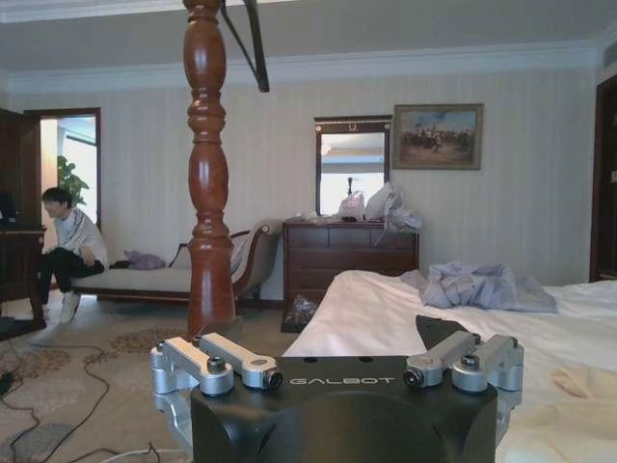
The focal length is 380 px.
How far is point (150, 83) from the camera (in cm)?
399.2
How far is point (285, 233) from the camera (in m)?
3.337
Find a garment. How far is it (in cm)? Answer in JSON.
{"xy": [61, 262], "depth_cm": 320.2}
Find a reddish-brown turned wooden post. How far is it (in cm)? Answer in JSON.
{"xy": [210, 304], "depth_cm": 75.0}
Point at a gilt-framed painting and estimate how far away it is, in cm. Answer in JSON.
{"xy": [436, 135], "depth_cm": 358.2}
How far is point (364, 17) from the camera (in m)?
3.018
